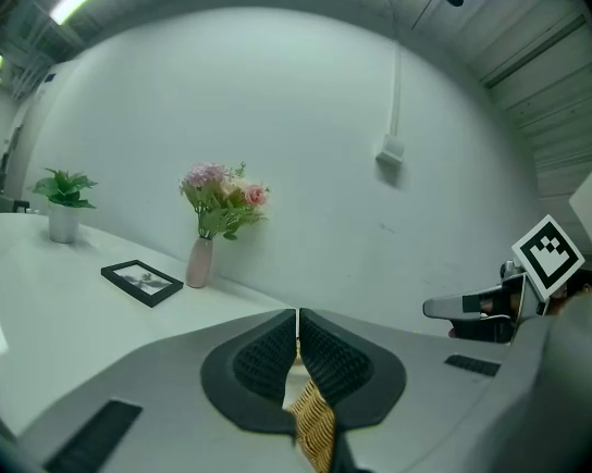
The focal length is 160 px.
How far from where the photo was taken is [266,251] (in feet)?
1.674

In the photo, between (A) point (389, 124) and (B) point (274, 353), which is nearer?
(B) point (274, 353)

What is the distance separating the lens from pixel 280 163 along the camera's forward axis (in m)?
0.505

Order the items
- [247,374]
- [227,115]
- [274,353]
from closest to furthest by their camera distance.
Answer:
1. [247,374]
2. [274,353]
3. [227,115]

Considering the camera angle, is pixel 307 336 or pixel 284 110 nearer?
pixel 307 336

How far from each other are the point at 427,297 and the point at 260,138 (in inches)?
35.01

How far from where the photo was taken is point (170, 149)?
476mm

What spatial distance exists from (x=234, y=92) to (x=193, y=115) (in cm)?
18.1

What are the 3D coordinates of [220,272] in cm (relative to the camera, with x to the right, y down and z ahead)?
(-24.5, 11.8, 50.4)

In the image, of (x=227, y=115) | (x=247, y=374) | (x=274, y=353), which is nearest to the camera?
(x=247, y=374)

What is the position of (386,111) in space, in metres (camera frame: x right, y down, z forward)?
(0.374, -0.513, 0.524)

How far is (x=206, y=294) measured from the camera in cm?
37.8

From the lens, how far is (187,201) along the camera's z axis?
487 mm

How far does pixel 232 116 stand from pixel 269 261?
527mm

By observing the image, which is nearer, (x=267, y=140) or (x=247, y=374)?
(x=247, y=374)

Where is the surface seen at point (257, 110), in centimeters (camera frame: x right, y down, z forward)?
(-14.0, -45.2, 49.4)

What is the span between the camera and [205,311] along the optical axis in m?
0.311

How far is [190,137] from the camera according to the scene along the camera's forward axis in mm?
481

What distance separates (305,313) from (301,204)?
1.439ft

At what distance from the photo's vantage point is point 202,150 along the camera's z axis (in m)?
0.486

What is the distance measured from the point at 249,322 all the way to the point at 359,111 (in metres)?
0.736

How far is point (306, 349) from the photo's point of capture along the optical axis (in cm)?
9.7

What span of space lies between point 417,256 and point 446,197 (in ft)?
1.012
